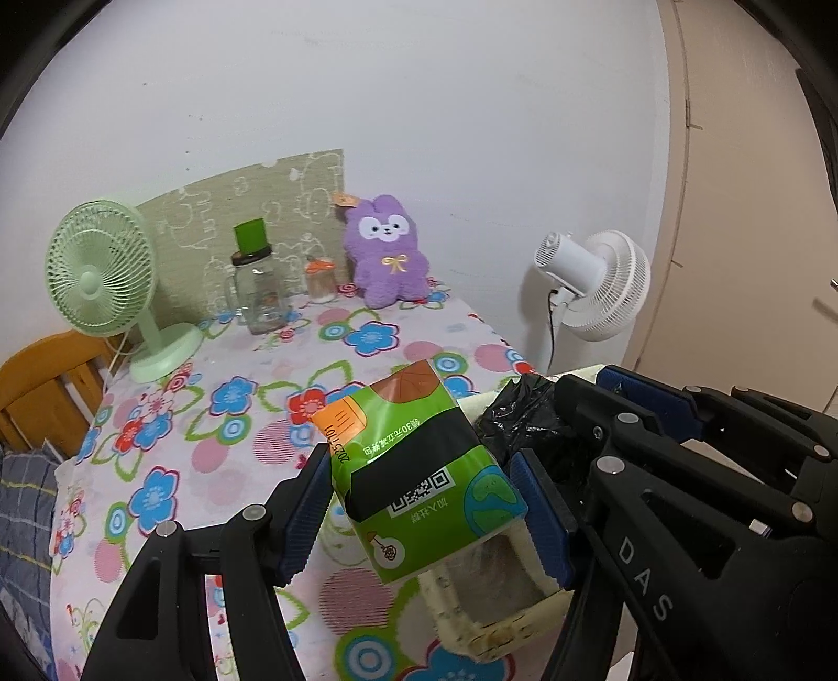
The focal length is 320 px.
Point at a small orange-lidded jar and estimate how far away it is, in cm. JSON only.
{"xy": [321, 279], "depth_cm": 54.8}
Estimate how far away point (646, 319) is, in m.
1.024
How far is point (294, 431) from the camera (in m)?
0.332
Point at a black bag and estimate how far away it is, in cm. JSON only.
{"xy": [524, 425], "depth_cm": 13.3}
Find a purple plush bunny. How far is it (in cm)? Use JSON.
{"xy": [385, 251], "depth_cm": 52.6}
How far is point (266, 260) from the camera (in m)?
0.449
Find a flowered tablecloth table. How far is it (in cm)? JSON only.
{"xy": [209, 419], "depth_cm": 34.4}
